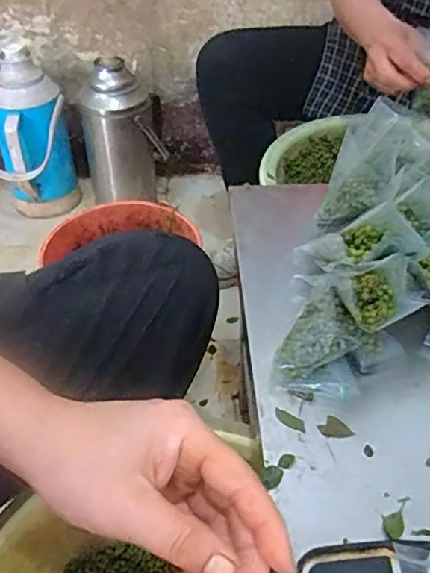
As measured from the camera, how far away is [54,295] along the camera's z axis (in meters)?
0.514

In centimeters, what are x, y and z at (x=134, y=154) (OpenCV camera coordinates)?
(-17.0, -28.1, 119.1)

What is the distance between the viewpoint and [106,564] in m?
0.554

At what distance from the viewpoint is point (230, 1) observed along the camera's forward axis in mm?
1173

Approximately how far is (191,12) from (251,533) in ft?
3.757

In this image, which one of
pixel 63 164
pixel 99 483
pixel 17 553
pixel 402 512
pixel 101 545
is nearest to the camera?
pixel 99 483

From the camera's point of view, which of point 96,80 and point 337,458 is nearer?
point 337,458

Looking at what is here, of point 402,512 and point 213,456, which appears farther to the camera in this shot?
point 402,512

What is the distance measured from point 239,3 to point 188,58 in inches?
6.25

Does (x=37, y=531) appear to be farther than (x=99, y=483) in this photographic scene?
Yes

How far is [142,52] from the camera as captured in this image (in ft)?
4.172

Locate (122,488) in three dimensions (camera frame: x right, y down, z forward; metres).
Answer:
(-0.044, 0.096, 0.271)

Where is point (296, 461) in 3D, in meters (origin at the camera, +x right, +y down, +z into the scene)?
(0.061, 0.129, 0.422)

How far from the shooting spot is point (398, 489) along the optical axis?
40.7 cm

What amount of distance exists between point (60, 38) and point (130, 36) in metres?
0.153

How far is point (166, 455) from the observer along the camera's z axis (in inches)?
11.10

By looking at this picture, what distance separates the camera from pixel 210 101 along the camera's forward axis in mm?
912

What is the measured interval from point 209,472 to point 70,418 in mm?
76

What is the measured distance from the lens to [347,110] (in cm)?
97.4

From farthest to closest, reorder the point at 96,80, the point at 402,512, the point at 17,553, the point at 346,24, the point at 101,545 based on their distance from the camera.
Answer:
the point at 96,80 → the point at 346,24 → the point at 101,545 → the point at 17,553 → the point at 402,512

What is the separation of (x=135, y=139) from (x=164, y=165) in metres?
0.250

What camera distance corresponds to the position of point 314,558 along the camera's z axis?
358 millimetres

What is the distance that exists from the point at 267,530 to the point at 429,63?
61.3 centimetres
